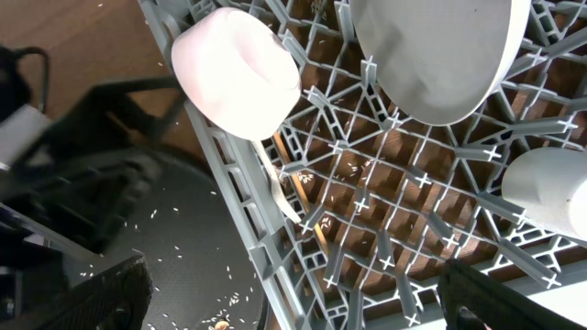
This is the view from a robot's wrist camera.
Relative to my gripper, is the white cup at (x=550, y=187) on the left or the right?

right

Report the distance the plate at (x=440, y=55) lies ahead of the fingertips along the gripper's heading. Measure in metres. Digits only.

0.169

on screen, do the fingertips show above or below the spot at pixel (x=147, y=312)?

above

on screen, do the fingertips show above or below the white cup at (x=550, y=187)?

below

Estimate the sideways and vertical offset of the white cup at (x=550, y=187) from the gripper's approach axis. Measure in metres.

0.195 right; 0.037 down

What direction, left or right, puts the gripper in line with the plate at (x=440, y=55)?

right

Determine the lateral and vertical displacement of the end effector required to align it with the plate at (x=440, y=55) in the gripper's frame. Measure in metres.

0.113 right; 0.053 up

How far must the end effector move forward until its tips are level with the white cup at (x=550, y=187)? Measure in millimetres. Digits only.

124

